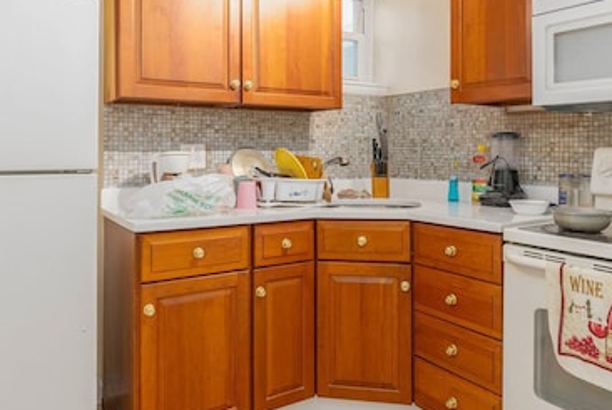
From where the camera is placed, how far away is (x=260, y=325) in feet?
6.81

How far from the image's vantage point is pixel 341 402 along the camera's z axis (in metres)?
2.24

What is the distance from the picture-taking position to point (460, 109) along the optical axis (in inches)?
102

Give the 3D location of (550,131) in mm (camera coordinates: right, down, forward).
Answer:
(1068, -322, 2181)

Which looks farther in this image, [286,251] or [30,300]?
[286,251]

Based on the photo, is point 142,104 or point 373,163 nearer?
point 142,104

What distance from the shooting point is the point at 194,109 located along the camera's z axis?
8.19ft

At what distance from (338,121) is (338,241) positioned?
997mm

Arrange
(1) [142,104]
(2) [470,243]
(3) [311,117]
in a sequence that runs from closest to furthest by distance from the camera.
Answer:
(2) [470,243], (1) [142,104], (3) [311,117]

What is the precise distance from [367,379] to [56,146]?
1450 millimetres

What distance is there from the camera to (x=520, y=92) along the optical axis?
77.5 inches

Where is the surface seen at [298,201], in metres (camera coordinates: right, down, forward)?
(-0.03, -0.02, 2.38)

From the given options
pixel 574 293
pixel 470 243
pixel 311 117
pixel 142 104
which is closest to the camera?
pixel 574 293

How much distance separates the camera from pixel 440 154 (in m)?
2.71

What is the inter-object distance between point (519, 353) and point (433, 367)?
44 centimetres

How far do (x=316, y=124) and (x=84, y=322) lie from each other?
1.59m

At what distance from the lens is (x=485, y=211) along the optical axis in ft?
6.91

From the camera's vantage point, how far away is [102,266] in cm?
237

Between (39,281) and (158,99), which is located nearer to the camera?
(39,281)

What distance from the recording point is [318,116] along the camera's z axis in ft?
9.35

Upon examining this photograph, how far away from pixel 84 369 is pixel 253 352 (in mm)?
608

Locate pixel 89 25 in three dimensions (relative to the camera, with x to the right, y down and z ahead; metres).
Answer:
(-0.67, -0.56, 1.60)

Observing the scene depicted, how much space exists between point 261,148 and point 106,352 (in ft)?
3.81
